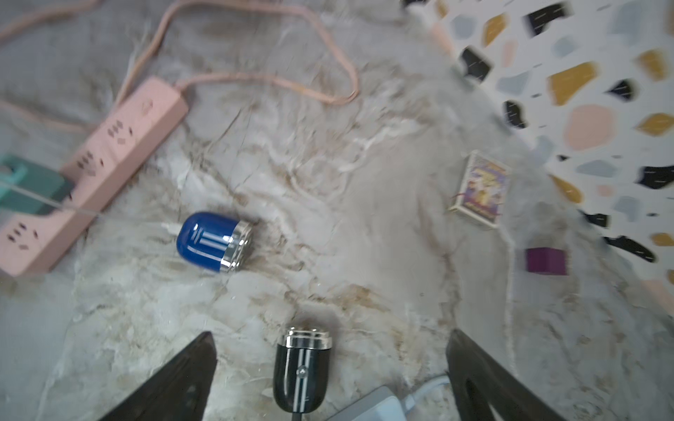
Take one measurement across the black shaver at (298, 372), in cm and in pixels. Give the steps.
Physical size ≈ 5.3 cm
Opposite edges: (274, 370), (327, 376)
Apparent size = √((327 - 274)² + (376 - 370)²) = 53 px
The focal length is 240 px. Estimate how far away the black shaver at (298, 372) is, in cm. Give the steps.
Depth = focal length × physical size / apparent size = 240 × 5.3 / 53 = 24.0 cm
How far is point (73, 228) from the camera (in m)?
0.243
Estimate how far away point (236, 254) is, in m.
0.244
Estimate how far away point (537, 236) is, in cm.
33.6
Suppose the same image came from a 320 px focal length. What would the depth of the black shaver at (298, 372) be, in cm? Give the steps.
Depth = focal length × physical size / apparent size = 320 × 5.3 / 53 = 32.0 cm
